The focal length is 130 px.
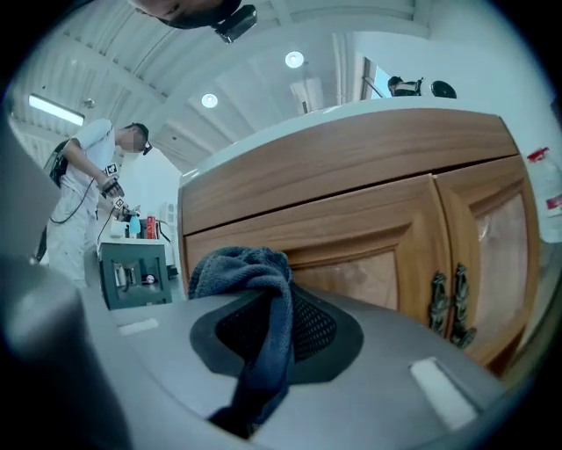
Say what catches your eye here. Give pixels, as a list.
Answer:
- cabinet [351, 201]
- door handles [438, 304]
- dark blue cloth [250, 272]

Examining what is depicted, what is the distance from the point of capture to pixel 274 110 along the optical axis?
5.079 m

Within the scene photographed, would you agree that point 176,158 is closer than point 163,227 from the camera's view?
No

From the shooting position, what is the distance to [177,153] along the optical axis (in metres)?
5.868

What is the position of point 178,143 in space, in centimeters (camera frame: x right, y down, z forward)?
(-540.2, -407.6, 529.5)

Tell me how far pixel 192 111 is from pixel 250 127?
2.884 metres

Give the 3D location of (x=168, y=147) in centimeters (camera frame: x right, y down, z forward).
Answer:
(-598.6, -391.5, 513.8)

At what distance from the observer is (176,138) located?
4.903m

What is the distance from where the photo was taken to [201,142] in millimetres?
5868

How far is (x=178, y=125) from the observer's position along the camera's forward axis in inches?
168.97

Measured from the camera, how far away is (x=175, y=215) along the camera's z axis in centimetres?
325.3

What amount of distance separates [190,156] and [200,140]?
141.3 centimetres

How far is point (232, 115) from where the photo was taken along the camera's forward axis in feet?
16.184

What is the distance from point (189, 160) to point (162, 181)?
495.1 cm

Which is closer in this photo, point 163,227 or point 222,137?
point 163,227

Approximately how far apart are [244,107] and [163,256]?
667.6 cm

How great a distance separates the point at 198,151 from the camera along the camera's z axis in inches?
250.56
